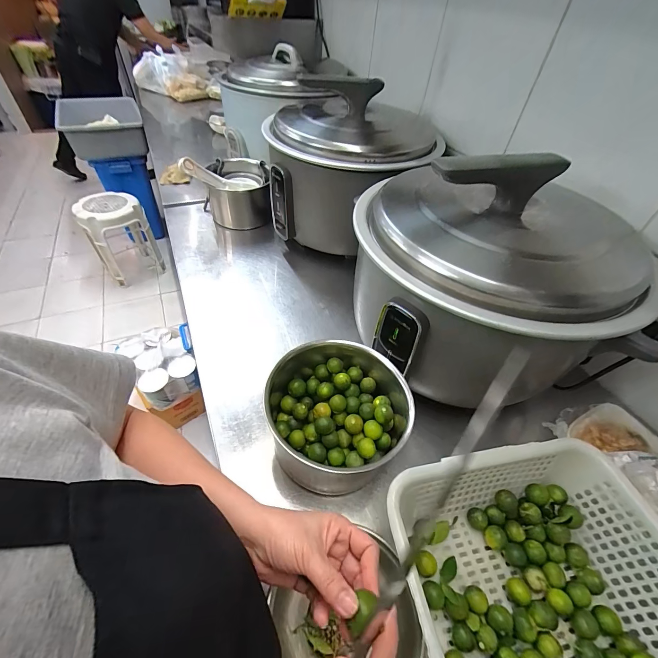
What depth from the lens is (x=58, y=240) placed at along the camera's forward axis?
2051 mm

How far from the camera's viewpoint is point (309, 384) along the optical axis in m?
0.49

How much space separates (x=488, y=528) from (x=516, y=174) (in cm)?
46.2

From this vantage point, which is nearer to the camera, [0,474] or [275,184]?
[0,474]

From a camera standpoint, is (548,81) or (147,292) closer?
(548,81)

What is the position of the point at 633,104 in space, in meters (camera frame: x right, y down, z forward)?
(0.566, -0.417, 0.587)

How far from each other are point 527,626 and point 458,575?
0.07 metres

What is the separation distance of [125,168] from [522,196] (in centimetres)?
195.5

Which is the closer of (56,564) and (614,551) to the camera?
(56,564)

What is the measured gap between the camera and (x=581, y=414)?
0.51 metres

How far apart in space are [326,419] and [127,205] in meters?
1.71

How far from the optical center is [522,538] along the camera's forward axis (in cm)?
40.4

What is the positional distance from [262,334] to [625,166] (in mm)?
826

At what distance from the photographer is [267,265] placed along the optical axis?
0.80 m

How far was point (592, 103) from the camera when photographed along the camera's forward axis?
0.60m

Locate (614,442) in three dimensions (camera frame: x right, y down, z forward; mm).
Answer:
(433, 172, 478)

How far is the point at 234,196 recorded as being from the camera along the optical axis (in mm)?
820

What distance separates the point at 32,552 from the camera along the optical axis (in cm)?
14.2

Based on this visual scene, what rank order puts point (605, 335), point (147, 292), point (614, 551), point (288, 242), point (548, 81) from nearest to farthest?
point (605, 335), point (614, 551), point (548, 81), point (288, 242), point (147, 292)

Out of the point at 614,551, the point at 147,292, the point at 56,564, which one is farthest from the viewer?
the point at 147,292

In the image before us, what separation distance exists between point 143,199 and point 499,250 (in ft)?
6.87

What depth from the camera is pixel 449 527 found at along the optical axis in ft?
1.40

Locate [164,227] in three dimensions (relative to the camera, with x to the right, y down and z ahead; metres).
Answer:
(-1.071, -0.659, 2.052)
